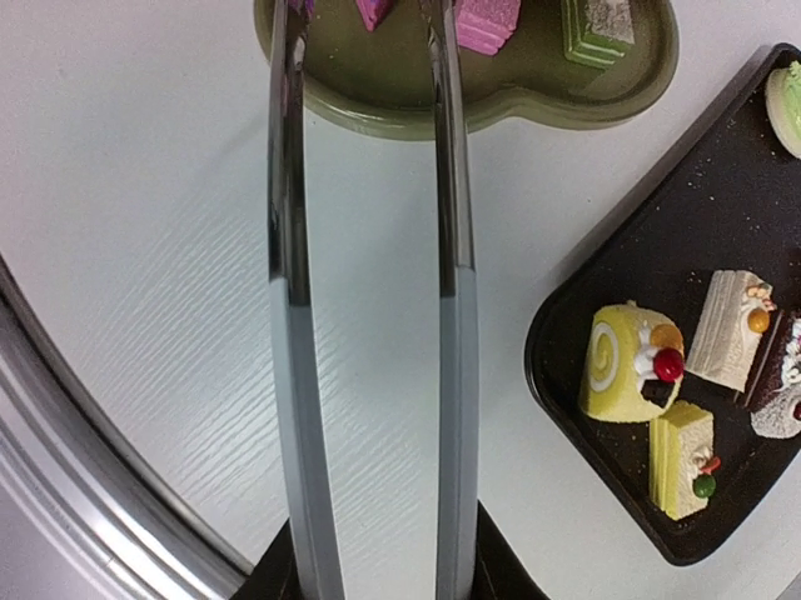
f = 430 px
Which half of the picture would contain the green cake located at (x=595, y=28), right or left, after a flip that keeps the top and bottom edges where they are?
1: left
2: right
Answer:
1
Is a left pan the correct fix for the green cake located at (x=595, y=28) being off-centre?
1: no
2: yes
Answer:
1
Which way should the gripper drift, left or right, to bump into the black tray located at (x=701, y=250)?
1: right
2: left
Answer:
1
